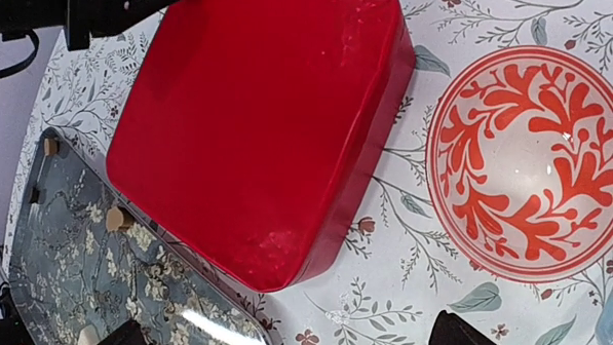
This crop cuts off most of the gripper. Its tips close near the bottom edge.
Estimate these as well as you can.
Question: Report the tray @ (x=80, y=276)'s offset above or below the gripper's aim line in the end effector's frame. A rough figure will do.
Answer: It's 18 cm down in the gripper's frame.

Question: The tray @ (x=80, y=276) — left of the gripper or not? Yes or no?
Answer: Yes

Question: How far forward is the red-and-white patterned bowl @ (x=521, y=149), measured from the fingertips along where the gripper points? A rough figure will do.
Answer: Close to 10 cm.

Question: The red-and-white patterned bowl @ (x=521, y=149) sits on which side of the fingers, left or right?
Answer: Right, that's it.

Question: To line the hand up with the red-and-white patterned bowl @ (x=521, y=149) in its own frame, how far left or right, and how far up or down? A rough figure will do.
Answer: Go 14 cm right and 2 cm up.

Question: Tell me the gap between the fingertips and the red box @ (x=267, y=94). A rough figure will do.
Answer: approx 14 cm

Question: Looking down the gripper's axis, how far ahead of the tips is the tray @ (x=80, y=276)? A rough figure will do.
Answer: Around 20 cm to go.

